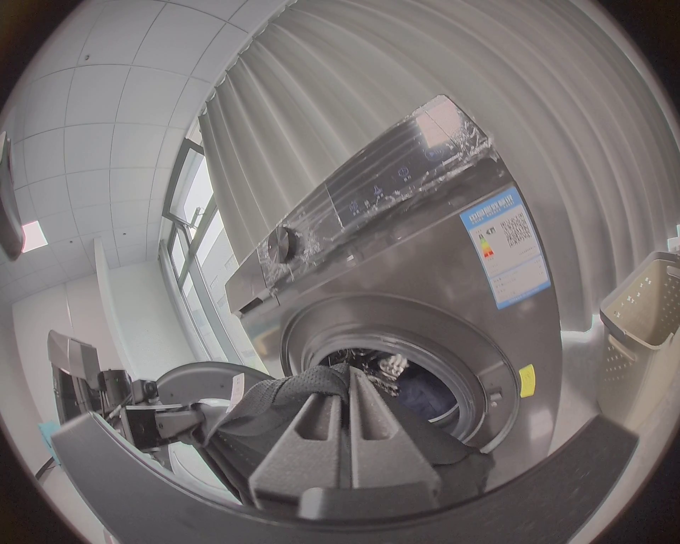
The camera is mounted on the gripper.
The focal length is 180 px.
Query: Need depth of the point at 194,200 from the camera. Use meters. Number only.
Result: 1.950
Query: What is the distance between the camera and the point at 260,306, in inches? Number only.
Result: 14.3
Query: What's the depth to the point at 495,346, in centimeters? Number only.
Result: 16.7
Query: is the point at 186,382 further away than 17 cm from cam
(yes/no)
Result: yes
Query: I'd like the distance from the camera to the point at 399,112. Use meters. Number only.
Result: 0.560
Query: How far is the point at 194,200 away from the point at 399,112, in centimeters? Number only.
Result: 259.6
